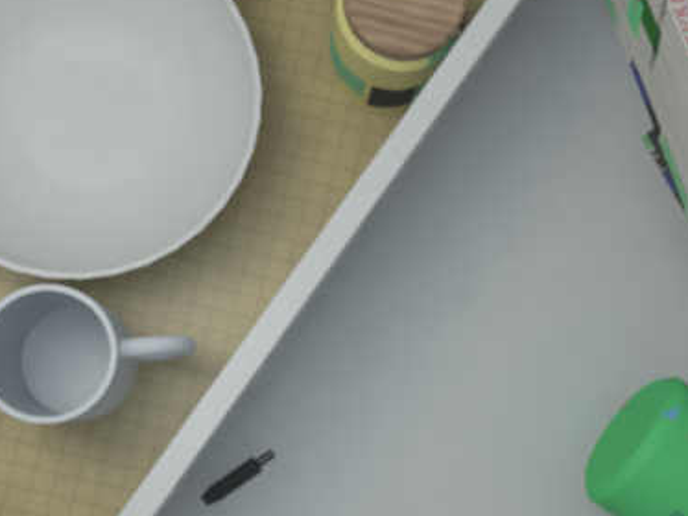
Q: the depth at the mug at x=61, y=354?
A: 23.6 inches
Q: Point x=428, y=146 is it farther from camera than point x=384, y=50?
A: yes
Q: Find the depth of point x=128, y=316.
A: 24.0 inches
